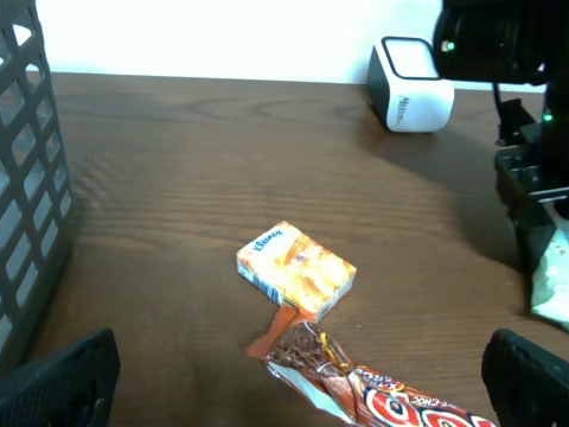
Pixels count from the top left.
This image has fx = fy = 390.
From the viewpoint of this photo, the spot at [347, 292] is 0.300 m away.
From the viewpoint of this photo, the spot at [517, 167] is 0.278 m away.
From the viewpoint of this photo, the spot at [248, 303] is 0.286 m away.
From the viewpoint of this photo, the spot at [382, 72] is 0.489 m away.
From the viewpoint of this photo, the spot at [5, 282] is 0.198 m away.
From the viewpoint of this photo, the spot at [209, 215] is 0.356 m away.
